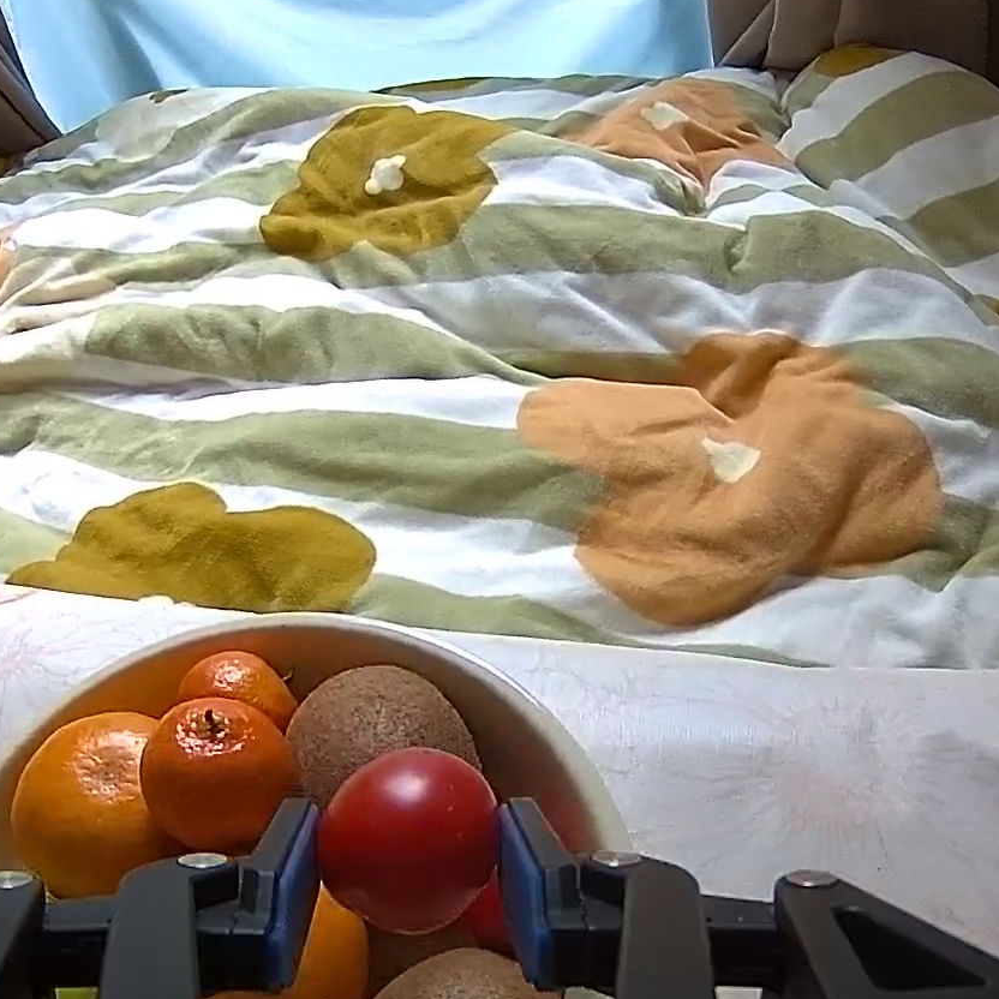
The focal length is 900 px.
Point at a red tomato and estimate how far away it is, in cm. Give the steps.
Location: (407, 838)
Opposite edges: (403, 748), (415, 937)
Span in pixels = sqrt((415 - 403)^2 + (937 - 748)^2) = 189 px
Physical span: about 3.0 cm
Distance from the camera = focal length * physical span / span in pixels = 900 * 3.0 / 189 = 14.3 cm
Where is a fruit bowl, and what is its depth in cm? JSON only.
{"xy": [581, 766], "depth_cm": 21.6}
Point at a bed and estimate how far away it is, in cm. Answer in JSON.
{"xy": [829, 501], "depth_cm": 50.6}
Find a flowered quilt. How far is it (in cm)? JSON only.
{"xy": [509, 352], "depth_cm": 66.6}
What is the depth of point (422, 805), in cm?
13.4
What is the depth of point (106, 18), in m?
1.237
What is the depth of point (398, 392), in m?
0.634
